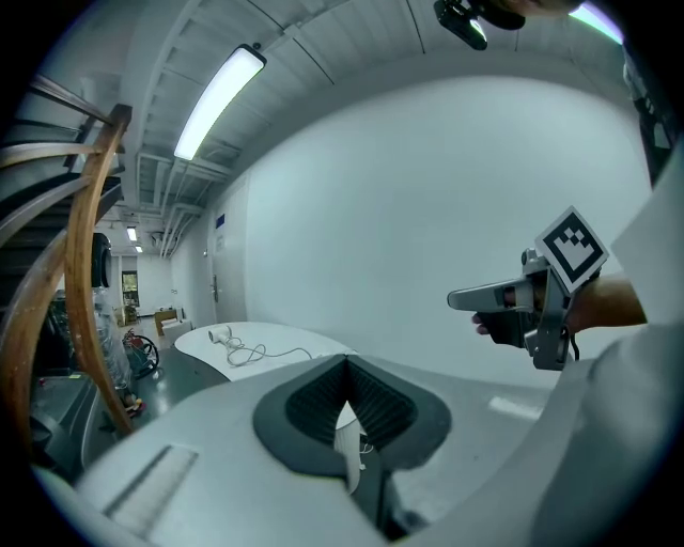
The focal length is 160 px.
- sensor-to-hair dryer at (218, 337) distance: 67.2 cm
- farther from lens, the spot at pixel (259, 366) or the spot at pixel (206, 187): The spot at pixel (206, 187)
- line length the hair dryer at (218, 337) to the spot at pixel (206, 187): 208.2 cm
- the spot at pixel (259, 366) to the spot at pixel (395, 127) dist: 122.2 cm
